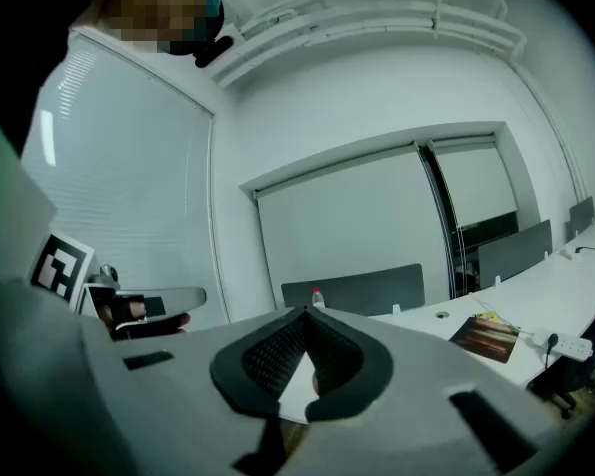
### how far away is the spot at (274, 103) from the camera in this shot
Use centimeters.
About 98.9 centimeters from the camera.

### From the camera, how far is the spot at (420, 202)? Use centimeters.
About 74.1 centimeters from the camera.

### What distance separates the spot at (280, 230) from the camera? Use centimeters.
I'd estimate 110.0 centimeters.

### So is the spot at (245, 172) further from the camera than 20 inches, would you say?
yes

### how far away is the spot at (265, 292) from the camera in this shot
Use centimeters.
Around 109.6 centimeters.

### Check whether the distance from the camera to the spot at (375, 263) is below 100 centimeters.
yes

